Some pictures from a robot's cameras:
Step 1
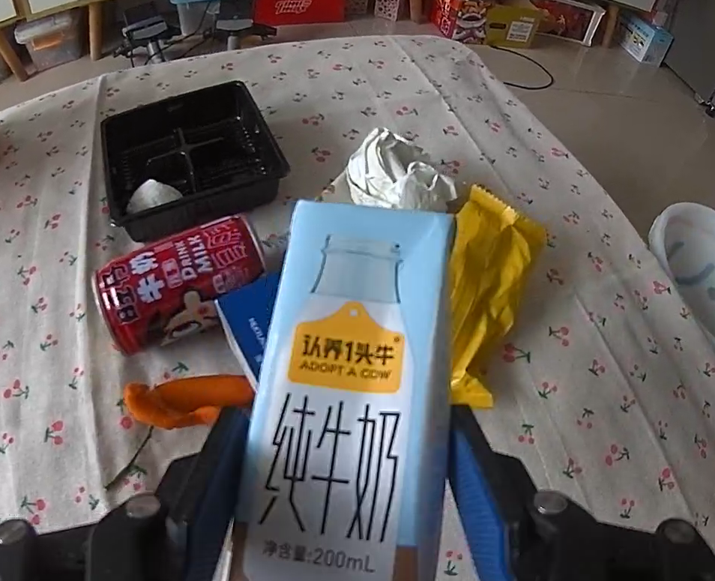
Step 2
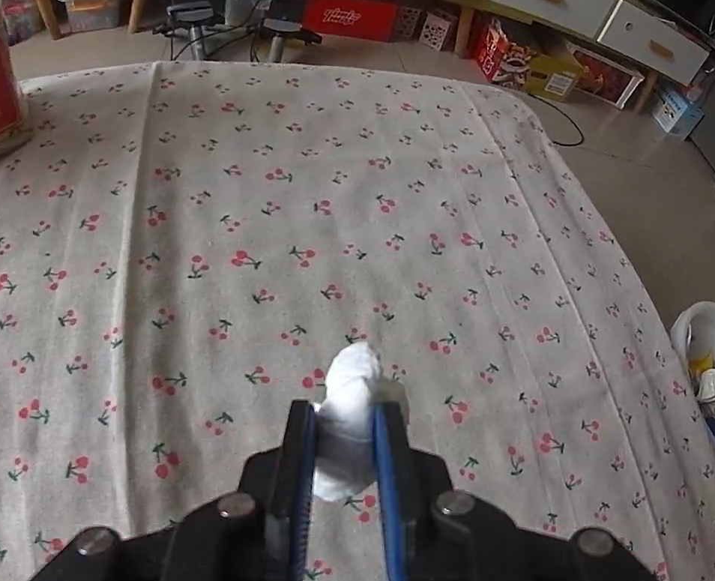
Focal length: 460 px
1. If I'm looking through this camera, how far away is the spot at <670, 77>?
1186 mm
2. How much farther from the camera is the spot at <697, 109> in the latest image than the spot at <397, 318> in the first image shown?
1178 mm
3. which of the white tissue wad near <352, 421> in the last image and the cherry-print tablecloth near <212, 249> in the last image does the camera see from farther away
the cherry-print tablecloth
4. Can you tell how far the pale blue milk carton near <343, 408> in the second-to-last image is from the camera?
98 mm
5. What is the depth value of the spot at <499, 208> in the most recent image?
350 mm
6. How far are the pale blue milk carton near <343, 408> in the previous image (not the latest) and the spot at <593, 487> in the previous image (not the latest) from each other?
192 mm
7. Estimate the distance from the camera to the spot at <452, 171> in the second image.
359 mm
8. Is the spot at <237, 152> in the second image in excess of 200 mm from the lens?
yes
